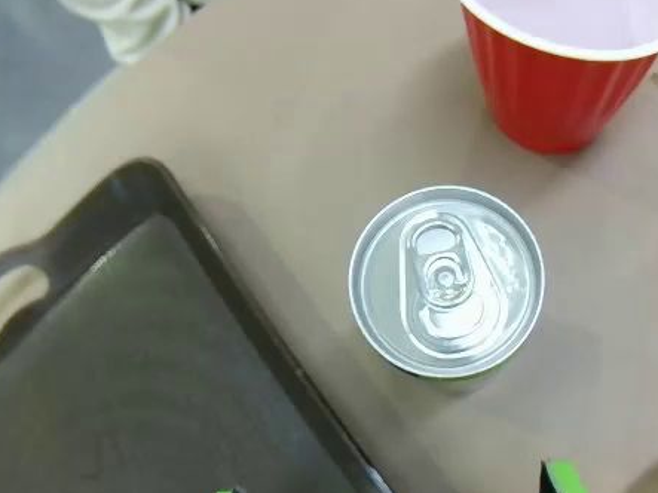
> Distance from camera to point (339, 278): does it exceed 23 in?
No.
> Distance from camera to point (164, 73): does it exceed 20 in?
No.
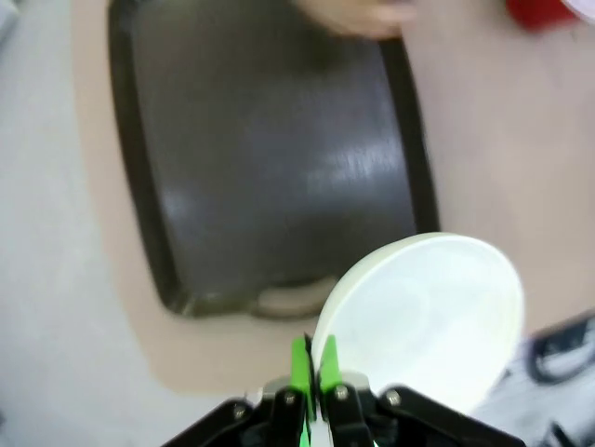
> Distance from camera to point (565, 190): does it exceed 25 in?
No.
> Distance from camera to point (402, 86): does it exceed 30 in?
No.
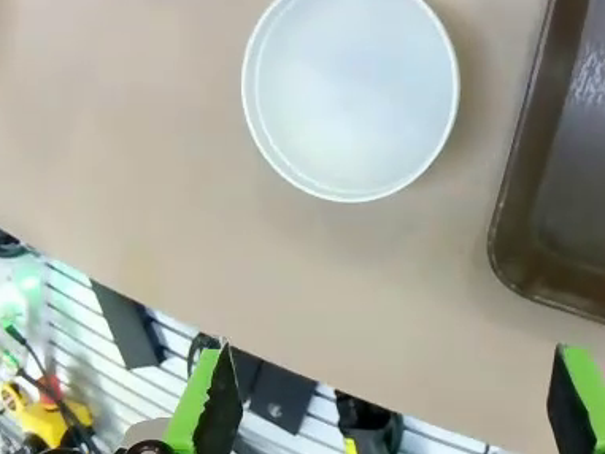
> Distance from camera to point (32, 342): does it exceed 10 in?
Yes.
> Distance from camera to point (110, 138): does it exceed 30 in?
No.
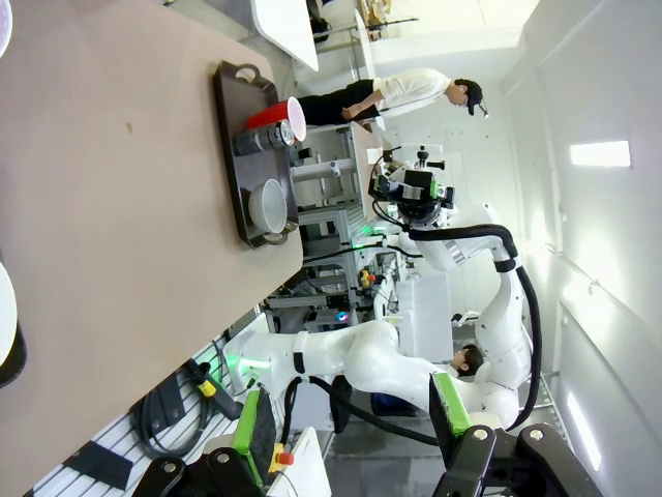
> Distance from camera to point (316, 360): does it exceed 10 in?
Yes.
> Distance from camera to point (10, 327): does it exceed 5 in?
Yes.
